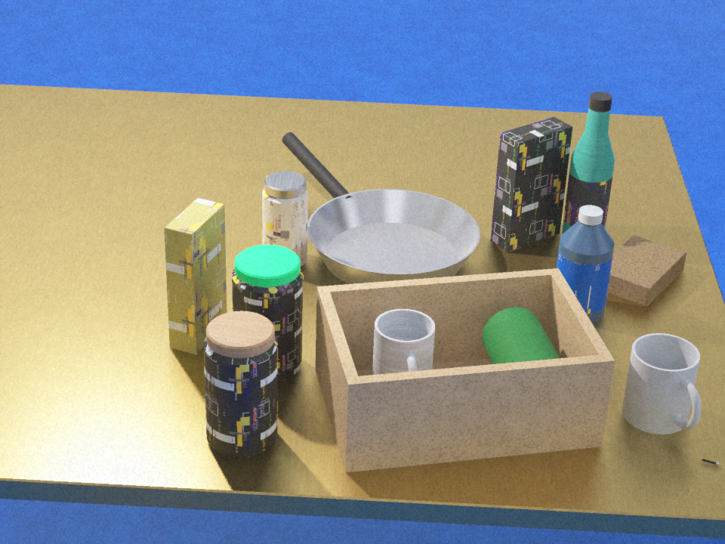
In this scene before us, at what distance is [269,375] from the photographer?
152.1 cm

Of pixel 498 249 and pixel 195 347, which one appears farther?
pixel 498 249

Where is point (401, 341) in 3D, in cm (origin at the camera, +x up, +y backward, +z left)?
(-7.9, -158.7, -4.4)

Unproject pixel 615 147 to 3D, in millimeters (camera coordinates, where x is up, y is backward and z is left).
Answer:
(203, -2282, -414)

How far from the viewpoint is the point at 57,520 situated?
2399 mm

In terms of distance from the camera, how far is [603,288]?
71.23 inches

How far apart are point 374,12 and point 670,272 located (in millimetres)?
2800

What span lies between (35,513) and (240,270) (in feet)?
3.252

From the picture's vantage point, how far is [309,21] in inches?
175.39

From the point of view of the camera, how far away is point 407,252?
6.430 ft

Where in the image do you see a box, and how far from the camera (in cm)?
[643,270], 189.0 cm

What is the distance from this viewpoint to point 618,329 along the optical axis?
181.6cm

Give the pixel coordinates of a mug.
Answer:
(662,389)

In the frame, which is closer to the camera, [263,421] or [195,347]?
[263,421]

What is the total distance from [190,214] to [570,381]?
498mm

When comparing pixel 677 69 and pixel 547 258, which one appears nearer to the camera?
pixel 547 258

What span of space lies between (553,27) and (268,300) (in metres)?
3.061

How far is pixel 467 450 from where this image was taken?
1567mm

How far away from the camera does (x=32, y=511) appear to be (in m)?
2.418
